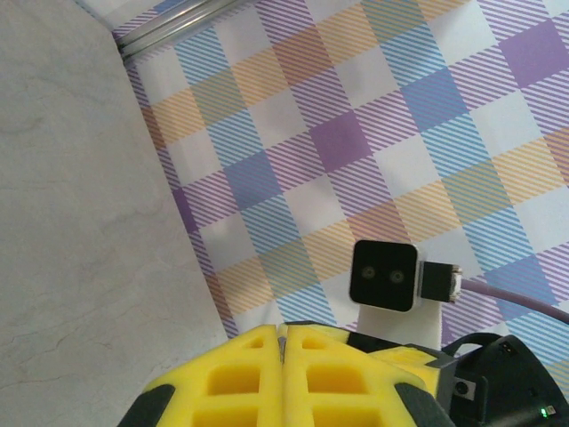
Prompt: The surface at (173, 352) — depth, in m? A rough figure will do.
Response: 0.40 m

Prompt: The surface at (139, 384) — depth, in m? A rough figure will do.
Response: 0.33 m

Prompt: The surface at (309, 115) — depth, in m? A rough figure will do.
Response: 0.64 m

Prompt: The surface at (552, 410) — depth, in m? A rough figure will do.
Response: 0.21 m

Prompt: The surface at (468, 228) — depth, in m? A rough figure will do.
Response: 0.60 m

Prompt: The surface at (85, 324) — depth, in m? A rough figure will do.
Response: 0.30 m

